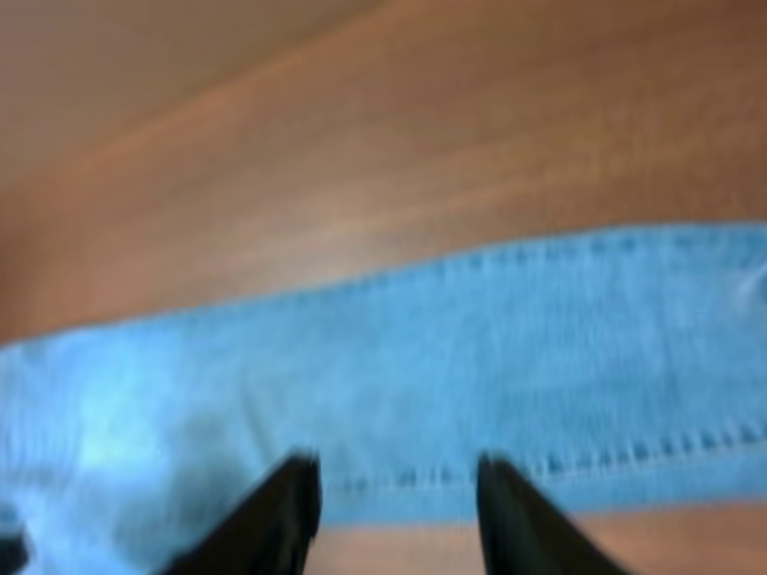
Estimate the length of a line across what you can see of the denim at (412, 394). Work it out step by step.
True size ≈ 16.8 cm
Opposite edges: (401, 269), (424, 521)
Size in the image = sqrt((424 - 401)^2 + (521 - 269)^2) = 253 px
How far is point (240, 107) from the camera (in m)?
0.475
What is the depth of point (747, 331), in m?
0.260
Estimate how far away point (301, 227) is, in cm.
42.0
